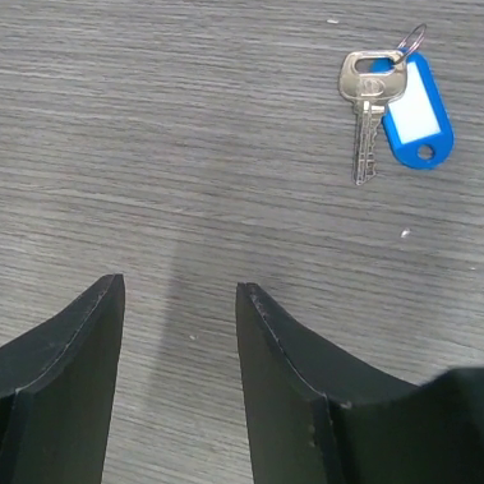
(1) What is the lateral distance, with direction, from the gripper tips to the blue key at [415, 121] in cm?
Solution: right by 8.9
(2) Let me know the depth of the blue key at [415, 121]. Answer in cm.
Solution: 18.8
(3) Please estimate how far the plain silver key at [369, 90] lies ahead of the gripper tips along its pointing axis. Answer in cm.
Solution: 8.6
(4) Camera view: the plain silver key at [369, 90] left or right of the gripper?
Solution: right
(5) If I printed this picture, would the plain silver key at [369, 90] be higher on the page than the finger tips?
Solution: yes
